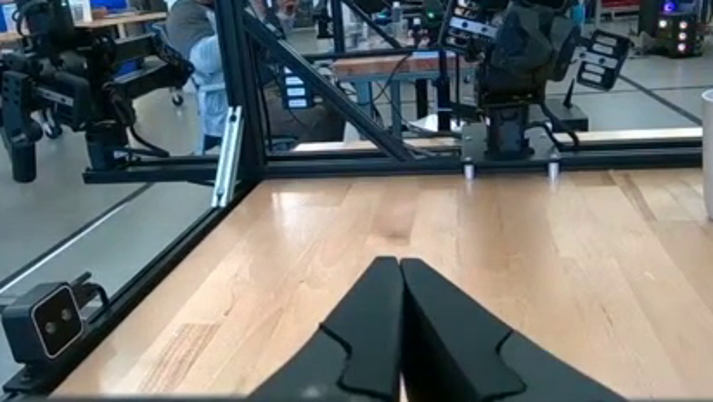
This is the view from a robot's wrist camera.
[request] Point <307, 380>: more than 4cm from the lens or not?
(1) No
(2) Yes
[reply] (2) Yes
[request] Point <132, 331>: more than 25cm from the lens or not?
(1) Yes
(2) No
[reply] (1) Yes
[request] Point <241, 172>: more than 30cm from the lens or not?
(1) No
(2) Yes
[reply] (2) Yes
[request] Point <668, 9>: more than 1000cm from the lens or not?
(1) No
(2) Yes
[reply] (1) No
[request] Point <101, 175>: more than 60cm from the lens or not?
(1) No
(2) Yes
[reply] (2) Yes
